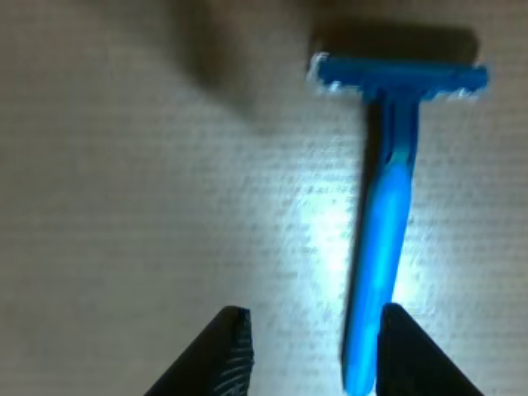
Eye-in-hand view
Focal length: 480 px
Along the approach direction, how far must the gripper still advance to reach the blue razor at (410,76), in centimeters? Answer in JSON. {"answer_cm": 4.0}
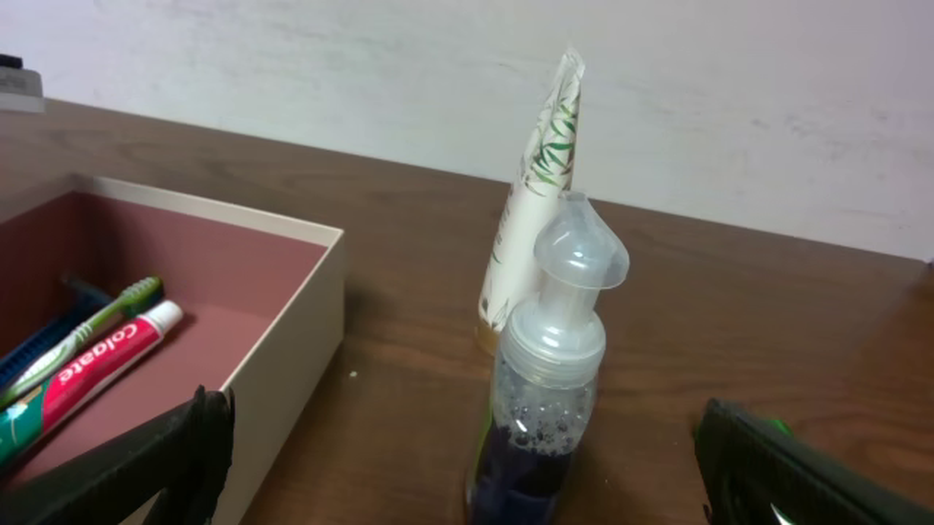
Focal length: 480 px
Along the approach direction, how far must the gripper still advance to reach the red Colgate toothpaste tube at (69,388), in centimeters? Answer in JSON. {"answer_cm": 12.8}
